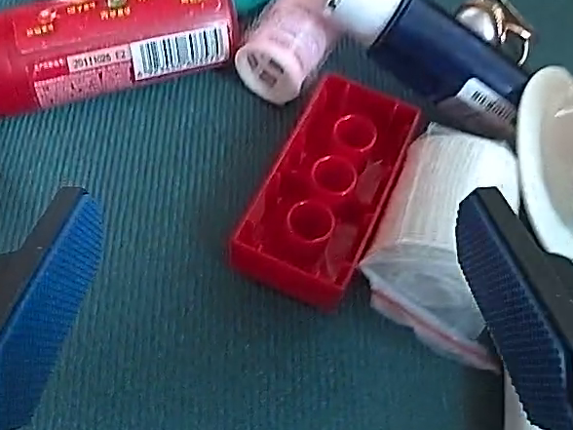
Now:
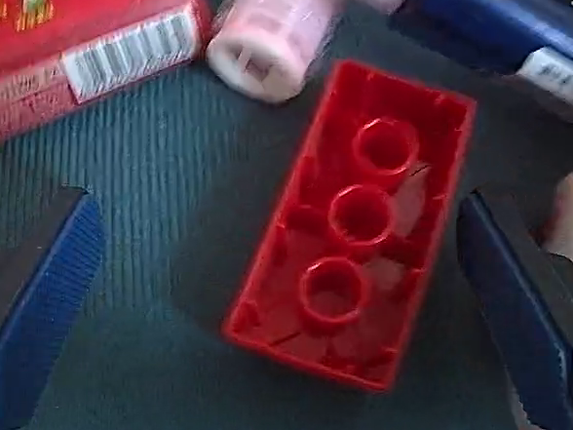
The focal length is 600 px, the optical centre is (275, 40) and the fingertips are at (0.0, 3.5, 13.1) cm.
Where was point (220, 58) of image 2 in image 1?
[243, 64]
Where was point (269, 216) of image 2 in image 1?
[266, 175]
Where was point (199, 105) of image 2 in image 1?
[221, 99]
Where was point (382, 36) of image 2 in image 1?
[361, 62]
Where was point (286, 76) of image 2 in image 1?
[290, 82]
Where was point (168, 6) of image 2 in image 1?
[211, 21]
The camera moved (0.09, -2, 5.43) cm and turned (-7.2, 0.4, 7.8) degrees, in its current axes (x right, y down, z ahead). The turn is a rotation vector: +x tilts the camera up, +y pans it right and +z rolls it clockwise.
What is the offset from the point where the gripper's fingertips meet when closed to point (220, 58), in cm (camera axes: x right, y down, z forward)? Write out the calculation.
Match in image 1: (243, 64)
Lens distortion: small
Without the rotation = (243, 64) rotated by (7.2, -0.4, -7.8) degrees = (237, -7)
Parallax in y = -7 − 58 = -65 px
Pixels from centre = -7 − 40 = -47 px
Depth = (focal length × move down − pixels from centre × move ahead) / parallax = (600 × (-2) − (-47) × 5.43) / (-65) = (-1200 − (-255.21)) / (-65) = -944.79 / (-65) = 14.5 cm
Right of the camera = (x − centre x) × depth / focal length = (220 − 275) × 14.5 / 600 = -1.3 cm
Down from the camera = (y − centre y) × depth / focal length = (58 − 40) × 14.5 / 600 = 0.4 cm
Offset = (right, down, depth) − fingertips = (-1.3, 0.4, 14.5) − (0.0, 3.5, 13.1) = (-1.3, -3.1, 1.4) cm
Would closing now pinch that exact spot? no
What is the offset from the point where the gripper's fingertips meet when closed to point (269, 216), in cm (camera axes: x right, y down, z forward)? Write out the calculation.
Match in image 1: (266, 175)
Lens distortion: small
Without the rotation = (266, 175) rotated by (7.2, -0.4, -7.8) degrees = (275, 98)
Parallax in y = 98 − 216 = -118 px
Pixels from centre = 98 − 40 = 58 px
Depth = (focal length × move down − pixels from centre × move ahead) / parallax = (600 × (-2) − 58 × 5.43) / (-118) = (-1200 − 314.94) / (-118) = -1514.94 / (-118) = 12.8 cm
Right of the camera = (x − centre x) × depth / focal length = (269 − 275) × 12.8 / 600 = -0.1 cm
Down from the camera = (y − centre y) × depth / focal length = (216 − 40) × 12.8 / 600 = 3.8 cm
Offset = (right, down, depth) − fingertips = (-0.1, 3.8, 12.8) − (0.0, 3.5, 13.1) = (-0.1, 0.3, -0.3) cm
Would closing now pinch that exact spot? yes
